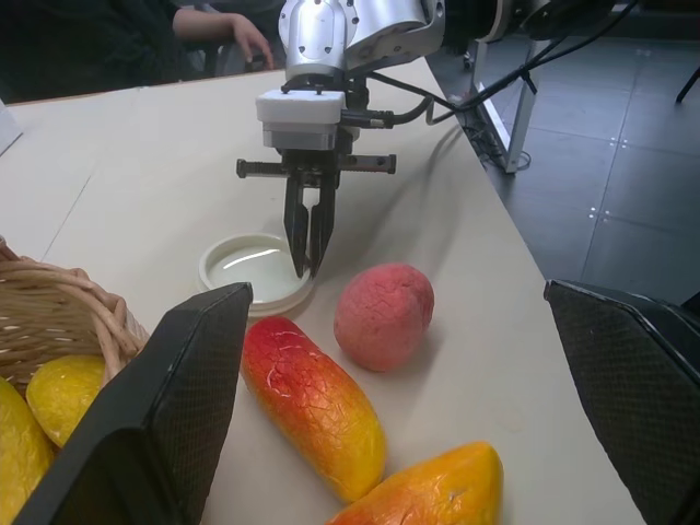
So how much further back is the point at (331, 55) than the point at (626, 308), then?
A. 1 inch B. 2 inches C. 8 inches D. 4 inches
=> C
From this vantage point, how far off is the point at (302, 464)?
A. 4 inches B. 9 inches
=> B
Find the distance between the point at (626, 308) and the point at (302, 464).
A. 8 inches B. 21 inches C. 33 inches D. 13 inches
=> A
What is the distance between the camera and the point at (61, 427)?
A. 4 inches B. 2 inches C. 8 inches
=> C
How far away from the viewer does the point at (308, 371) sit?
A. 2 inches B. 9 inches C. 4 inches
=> B
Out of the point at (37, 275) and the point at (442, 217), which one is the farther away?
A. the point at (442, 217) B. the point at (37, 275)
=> A
